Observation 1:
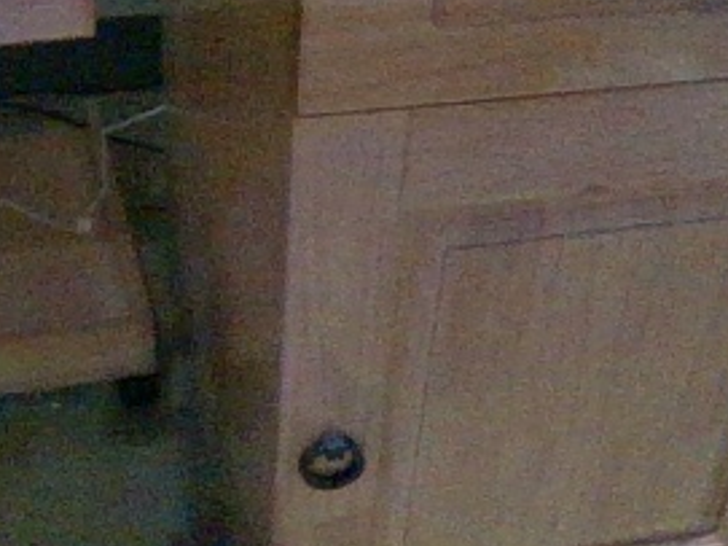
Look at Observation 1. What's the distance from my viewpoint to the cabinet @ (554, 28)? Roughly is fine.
52 cm
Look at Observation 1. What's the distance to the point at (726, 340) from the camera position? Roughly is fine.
72 cm
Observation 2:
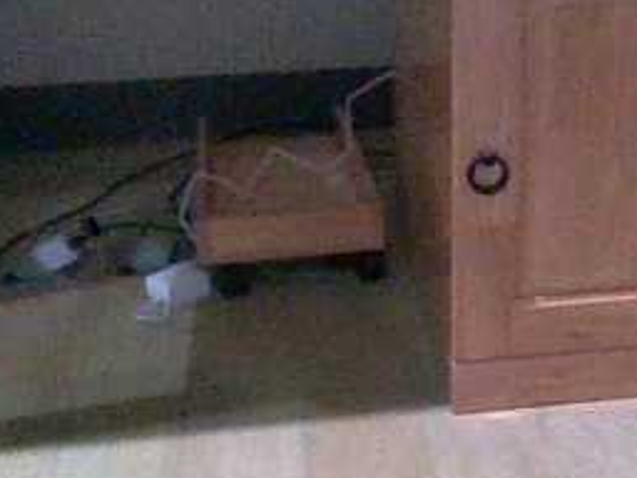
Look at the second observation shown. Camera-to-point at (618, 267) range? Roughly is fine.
96 cm
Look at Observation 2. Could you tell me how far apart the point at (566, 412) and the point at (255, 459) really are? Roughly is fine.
34 cm
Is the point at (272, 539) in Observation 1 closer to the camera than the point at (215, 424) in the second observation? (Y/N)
Y
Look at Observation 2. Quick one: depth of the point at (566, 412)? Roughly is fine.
105 cm
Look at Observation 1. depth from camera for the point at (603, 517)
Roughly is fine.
79 cm
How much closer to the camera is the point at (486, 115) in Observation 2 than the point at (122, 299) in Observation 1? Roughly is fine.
18 cm
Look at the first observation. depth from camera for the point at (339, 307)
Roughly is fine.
61 cm
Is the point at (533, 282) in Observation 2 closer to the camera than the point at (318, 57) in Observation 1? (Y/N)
N
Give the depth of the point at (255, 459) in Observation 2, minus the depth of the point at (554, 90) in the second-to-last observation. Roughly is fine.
49 cm
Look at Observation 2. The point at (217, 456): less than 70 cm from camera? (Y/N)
N
